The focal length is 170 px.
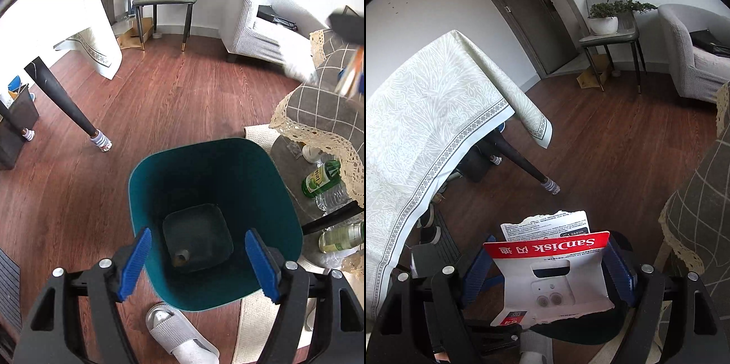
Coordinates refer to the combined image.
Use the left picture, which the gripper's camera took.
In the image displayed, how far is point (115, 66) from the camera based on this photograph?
0.303 m

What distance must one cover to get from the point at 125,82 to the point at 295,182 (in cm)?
87.9

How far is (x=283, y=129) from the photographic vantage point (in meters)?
0.255

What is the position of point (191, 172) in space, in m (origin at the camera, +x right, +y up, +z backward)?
(0.019, 0.019, -0.323)

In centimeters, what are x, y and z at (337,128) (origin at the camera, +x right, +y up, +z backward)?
(22.4, 8.1, -16.6)

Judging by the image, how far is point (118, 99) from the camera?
699 mm

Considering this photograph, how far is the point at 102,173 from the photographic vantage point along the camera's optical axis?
1.774ft

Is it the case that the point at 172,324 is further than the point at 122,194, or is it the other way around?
the point at 122,194

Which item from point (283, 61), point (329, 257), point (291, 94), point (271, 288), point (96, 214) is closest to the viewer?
point (271, 288)

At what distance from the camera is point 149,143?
0.592 m

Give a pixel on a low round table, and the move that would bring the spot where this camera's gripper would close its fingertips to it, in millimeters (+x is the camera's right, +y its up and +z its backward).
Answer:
(285, 157), offset (286, 111, -300)

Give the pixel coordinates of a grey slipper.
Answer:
(179,336)

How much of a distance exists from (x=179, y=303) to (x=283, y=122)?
0.322m

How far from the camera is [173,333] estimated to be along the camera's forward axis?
0.998 feet

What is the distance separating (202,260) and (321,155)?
0.463 m

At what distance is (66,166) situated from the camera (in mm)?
550

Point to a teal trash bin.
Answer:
[142, 202]

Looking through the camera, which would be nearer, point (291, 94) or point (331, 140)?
point (331, 140)

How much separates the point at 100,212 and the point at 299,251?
1.690ft

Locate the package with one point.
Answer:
[351, 73]

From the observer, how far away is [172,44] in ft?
3.241
